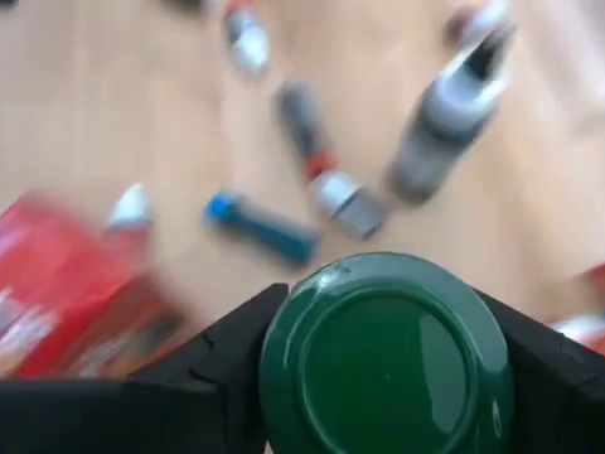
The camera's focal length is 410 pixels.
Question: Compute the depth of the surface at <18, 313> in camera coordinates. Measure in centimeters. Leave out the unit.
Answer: 10.5

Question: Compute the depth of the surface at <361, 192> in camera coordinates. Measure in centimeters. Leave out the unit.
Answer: 24.2

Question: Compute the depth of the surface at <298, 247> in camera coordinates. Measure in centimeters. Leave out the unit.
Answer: 22.6

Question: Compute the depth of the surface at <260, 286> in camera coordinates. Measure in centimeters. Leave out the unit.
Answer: 23.3

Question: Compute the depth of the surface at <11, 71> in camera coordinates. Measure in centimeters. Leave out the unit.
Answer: 28.5

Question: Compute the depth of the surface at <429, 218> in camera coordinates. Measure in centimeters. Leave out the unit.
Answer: 25.2

